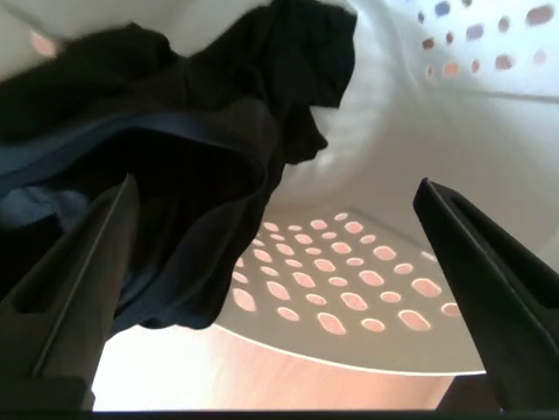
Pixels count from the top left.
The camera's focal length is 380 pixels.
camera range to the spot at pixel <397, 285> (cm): 33
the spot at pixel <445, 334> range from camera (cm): 27
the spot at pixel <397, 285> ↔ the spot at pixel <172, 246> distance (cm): 21
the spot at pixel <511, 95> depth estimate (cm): 38
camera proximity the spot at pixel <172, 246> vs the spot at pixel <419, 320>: spot at pixel <172, 246>
